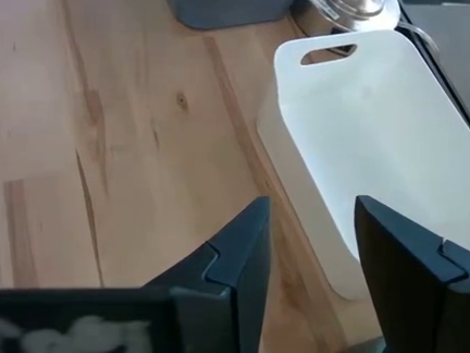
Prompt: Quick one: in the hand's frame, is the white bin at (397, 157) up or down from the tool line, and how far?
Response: Down by 6.6 cm

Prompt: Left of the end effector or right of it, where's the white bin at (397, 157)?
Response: Right

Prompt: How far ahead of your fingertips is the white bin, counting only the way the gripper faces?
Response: Approximately 22.3 cm

